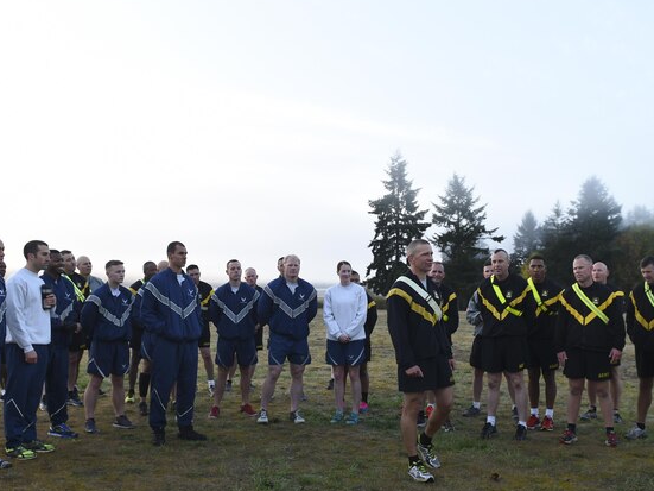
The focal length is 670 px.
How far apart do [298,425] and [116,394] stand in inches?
101

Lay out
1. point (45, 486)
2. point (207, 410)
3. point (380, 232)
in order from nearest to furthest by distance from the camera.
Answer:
1. point (45, 486)
2. point (207, 410)
3. point (380, 232)

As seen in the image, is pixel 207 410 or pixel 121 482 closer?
pixel 121 482

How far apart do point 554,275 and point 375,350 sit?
1588 inches

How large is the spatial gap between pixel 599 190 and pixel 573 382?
173 feet

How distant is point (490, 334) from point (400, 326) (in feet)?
8.24

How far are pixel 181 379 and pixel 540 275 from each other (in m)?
5.00

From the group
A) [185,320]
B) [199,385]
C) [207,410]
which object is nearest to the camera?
[185,320]

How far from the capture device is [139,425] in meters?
9.39

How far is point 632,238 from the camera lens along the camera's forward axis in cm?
6182

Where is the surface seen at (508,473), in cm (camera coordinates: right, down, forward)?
(182, 228, 664)

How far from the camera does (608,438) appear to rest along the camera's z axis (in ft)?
26.1

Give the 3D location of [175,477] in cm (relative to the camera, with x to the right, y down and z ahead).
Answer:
(-149, 227, 659)

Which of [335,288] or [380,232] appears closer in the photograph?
[335,288]

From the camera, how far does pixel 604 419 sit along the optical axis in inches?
316

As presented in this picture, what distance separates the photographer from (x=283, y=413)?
33.7 ft

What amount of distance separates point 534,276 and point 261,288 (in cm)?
400

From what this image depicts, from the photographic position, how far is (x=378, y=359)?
56.1ft

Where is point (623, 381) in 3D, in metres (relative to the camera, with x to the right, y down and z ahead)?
(6.23, 2.84, 13.88)

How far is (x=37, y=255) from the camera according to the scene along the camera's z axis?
24.2 feet

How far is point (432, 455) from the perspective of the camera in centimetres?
696

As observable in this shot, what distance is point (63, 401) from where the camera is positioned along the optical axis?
28.2 feet

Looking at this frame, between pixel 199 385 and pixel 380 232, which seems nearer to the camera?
pixel 199 385
